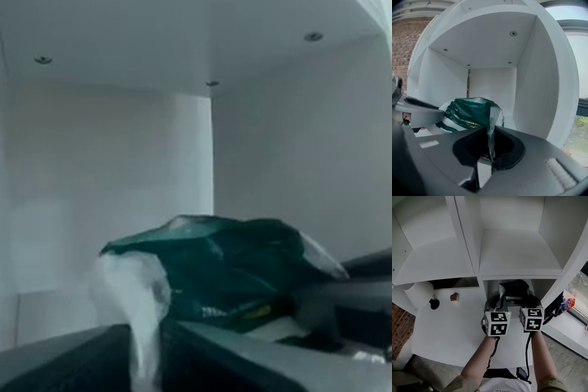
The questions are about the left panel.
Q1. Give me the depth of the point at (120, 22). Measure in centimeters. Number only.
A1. 15.1

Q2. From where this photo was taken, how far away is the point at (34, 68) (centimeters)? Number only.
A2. 19.2

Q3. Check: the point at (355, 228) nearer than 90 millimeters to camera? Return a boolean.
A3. False

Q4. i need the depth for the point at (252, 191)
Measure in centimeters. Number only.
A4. 29.8

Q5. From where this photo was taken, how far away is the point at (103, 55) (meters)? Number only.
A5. 0.194

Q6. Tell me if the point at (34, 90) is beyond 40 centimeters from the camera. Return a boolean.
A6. False

